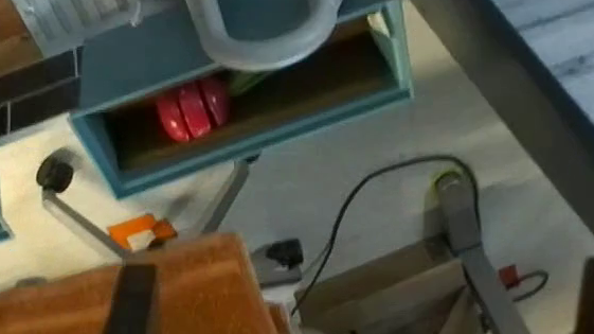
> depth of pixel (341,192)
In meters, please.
Around 1.756 meters.
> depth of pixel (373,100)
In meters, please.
Around 0.642 meters.
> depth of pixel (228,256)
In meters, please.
Around 0.448 meters.
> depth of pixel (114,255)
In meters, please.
Around 1.591 meters.
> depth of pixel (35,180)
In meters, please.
Around 1.460 meters.
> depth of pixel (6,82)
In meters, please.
Around 0.703 meters.
